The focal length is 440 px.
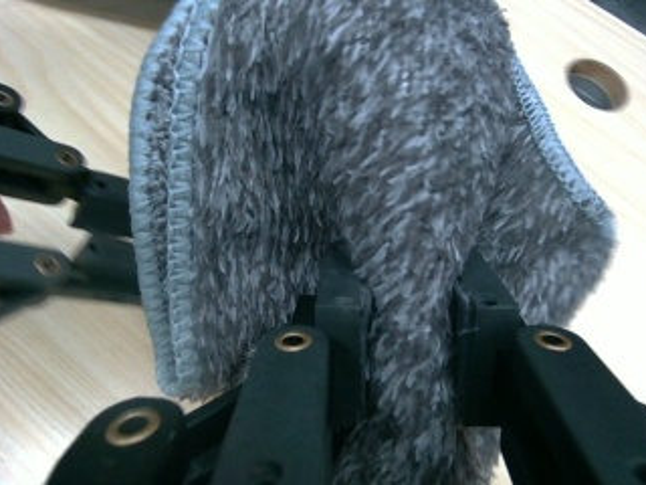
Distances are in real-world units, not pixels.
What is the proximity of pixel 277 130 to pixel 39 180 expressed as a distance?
92 mm

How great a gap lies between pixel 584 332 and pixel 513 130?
0.629 feet

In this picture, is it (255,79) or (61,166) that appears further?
(61,166)

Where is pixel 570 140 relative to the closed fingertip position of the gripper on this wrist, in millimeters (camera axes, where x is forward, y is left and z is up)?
(174, -150, 76)

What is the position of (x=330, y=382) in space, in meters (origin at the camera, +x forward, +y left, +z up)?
(0.063, -0.001, -0.020)

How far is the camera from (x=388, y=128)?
0.078m

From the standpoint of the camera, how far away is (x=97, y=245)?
13.1 centimetres

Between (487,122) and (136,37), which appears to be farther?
(136,37)

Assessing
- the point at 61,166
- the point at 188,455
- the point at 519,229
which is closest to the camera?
the point at 188,455

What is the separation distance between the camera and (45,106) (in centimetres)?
25.8

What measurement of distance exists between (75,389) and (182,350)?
148 mm

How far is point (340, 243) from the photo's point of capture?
0.282ft

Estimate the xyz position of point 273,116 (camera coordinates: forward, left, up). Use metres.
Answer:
(0.083, 0.009, 0.024)

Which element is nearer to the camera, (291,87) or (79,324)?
(291,87)

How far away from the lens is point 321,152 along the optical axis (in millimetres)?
81

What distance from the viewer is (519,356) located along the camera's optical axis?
0.065m

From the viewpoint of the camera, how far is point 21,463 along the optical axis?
19.0 centimetres

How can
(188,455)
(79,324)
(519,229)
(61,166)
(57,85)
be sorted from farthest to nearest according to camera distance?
(57,85) → (79,324) → (61,166) → (519,229) → (188,455)

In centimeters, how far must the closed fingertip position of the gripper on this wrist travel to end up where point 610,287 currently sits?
20.1

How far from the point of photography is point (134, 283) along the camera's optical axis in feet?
0.443

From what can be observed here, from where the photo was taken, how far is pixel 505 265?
0.313ft

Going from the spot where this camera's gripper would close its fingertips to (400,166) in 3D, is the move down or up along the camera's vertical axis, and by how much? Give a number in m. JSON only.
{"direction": "up", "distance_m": 0.020}

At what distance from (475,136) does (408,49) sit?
0.065 ft

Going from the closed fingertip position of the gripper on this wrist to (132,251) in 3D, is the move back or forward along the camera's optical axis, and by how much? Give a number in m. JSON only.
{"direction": "forward", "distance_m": 0.024}

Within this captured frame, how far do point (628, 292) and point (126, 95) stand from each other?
1.040ft

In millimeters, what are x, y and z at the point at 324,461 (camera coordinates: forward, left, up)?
(48, 0, -24)

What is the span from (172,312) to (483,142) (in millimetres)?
66
